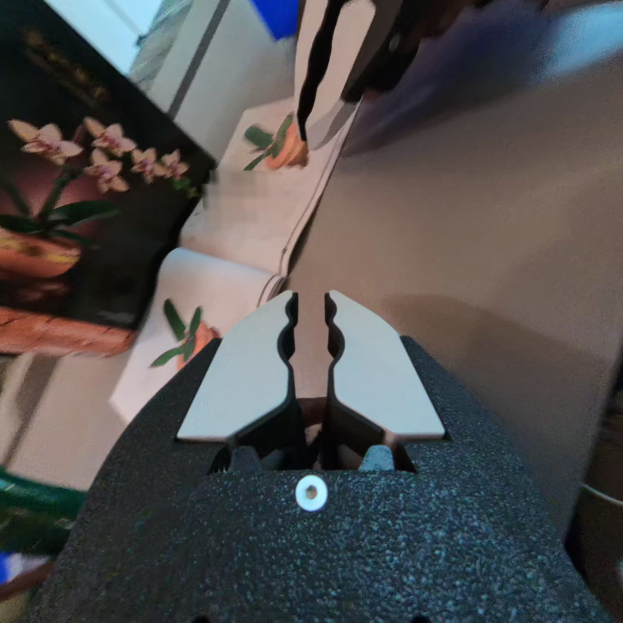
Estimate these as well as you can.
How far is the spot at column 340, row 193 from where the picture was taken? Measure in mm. 216mm
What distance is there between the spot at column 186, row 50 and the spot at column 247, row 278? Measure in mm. 569mm
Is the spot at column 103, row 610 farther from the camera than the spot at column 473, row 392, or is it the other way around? the spot at column 473, row 392
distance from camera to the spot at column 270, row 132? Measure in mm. 289mm
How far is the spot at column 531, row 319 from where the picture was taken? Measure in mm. 131mm
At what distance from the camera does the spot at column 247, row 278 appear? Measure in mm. 242mm
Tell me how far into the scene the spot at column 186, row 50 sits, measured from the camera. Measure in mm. 504mm
